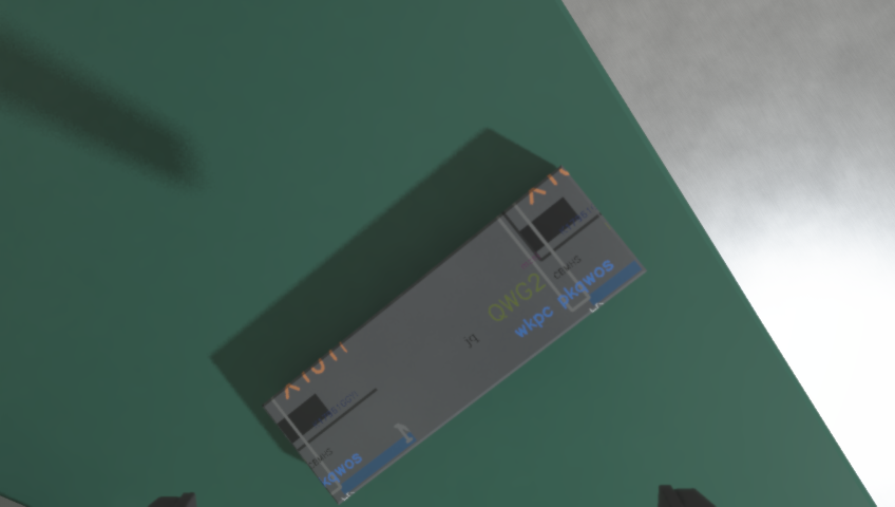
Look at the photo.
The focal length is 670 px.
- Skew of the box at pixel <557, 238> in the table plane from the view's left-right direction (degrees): 39
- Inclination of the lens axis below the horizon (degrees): 82
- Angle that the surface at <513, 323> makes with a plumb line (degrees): 90
